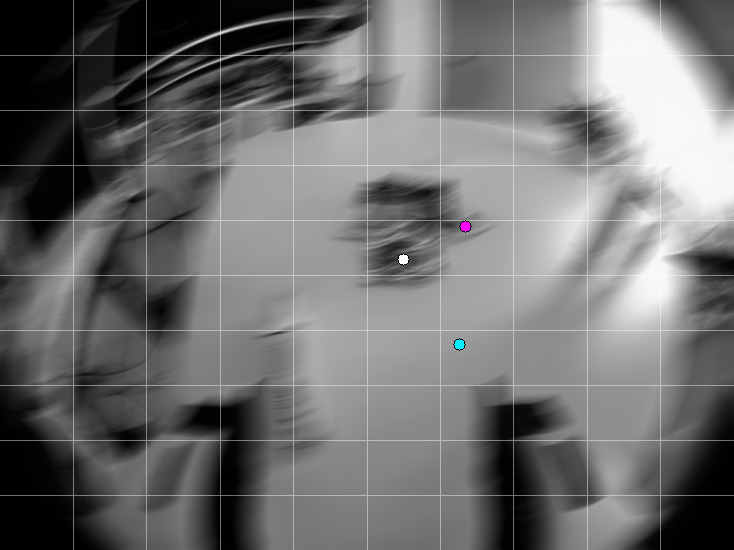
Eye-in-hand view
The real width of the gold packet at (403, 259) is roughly 64 mm.
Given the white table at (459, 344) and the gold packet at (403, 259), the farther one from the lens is the gold packet.
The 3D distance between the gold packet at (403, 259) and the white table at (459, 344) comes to 104 mm.
